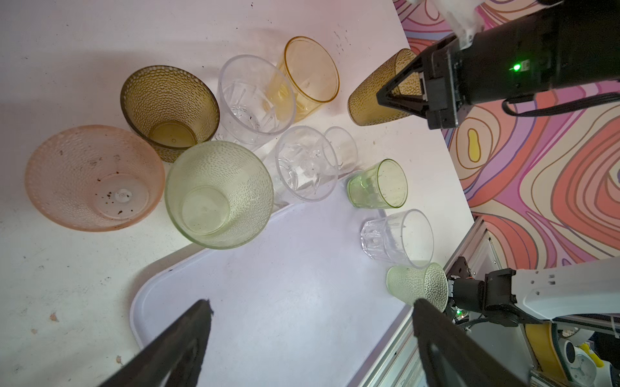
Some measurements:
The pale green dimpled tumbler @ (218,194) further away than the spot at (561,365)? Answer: no
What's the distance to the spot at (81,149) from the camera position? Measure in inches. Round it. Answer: 7 in
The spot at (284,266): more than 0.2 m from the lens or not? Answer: yes
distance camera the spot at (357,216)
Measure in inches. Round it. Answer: 15 in
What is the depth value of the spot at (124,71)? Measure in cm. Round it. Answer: 24 cm
